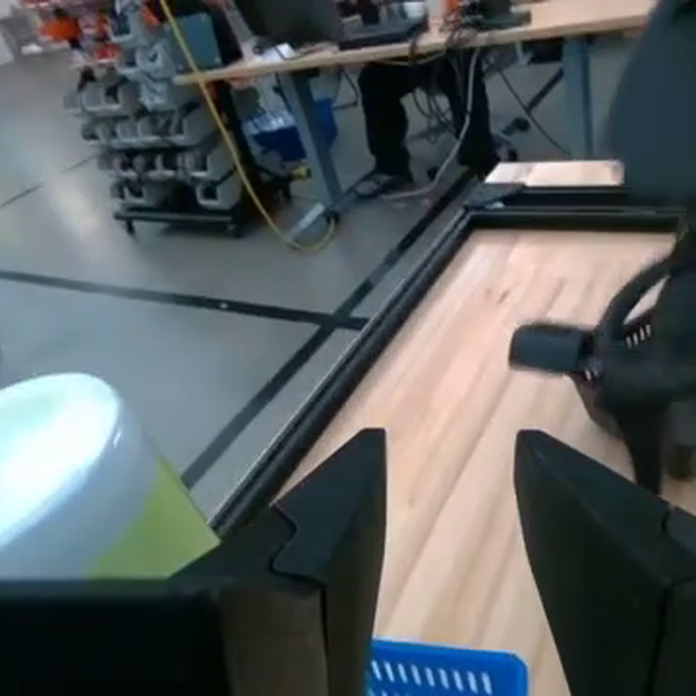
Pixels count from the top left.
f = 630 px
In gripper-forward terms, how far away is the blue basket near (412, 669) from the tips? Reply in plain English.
Counting only the direction the gripper points, the blue basket near (412, 669) is ahead of the jaw tips by 13.7 centimeters.

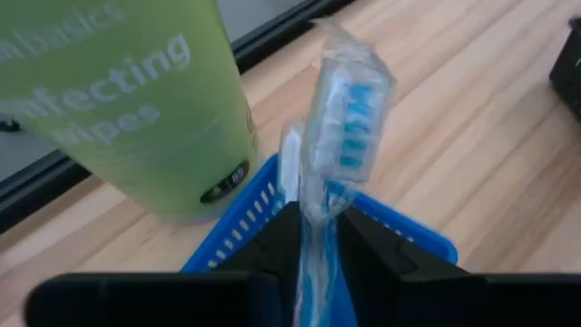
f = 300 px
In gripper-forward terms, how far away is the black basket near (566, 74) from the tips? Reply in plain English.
Counting only the direction the gripper points, the black basket near (566, 74) is ahead of the jaw tips by 15.2 centimeters.

